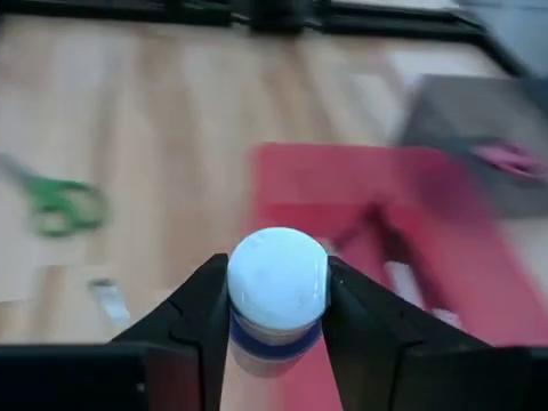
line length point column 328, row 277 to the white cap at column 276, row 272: 12 millimeters.
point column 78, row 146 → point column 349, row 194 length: 267 millimeters.
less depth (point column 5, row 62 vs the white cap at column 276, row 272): The white cap at column 276, row 272.
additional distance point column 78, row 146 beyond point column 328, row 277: 254 millimeters.
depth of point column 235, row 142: 394 millimeters.
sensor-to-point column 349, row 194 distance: 363 millimeters.
